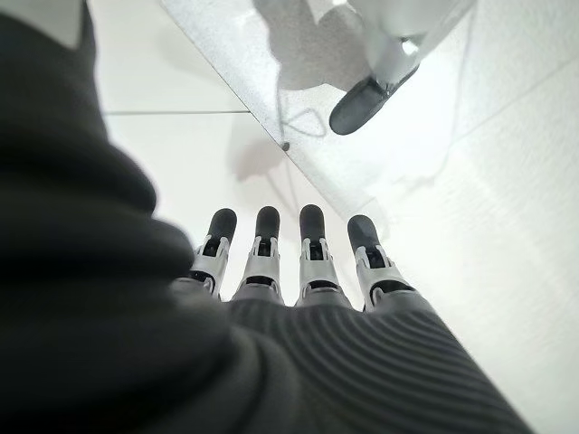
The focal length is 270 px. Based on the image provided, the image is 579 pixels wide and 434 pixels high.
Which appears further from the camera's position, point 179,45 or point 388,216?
point 388,216

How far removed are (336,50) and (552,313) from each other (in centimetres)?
71.7

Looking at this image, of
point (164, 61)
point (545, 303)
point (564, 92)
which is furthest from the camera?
point (545, 303)

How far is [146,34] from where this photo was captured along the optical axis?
0.326 m

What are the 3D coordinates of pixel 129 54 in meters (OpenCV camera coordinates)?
(-0.139, -0.169, 0.275)

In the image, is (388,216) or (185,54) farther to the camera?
(388,216)

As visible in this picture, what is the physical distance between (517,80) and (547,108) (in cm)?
7.2

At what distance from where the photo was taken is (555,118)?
17.56 inches

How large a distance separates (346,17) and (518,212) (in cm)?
48.6

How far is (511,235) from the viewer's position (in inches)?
20.98

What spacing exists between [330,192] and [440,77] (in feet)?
0.900

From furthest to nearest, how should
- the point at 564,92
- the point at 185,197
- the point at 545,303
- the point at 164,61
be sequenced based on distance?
the point at 545,303 → the point at 564,92 → the point at 164,61 → the point at 185,197

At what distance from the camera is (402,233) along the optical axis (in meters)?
0.580

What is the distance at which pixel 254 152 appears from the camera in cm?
39.2

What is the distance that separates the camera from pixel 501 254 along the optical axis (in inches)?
21.68

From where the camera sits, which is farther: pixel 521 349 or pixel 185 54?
pixel 521 349

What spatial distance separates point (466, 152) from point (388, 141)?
139mm

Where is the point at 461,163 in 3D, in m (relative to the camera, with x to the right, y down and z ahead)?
(0.370, -0.106, 0.507)

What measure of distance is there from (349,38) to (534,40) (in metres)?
0.292

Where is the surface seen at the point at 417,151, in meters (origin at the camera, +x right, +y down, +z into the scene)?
(0.291, -0.130, 0.516)

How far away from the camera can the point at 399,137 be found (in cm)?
51.4

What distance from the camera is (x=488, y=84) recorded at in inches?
17.83

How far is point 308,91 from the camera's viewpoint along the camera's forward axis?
51.9 cm
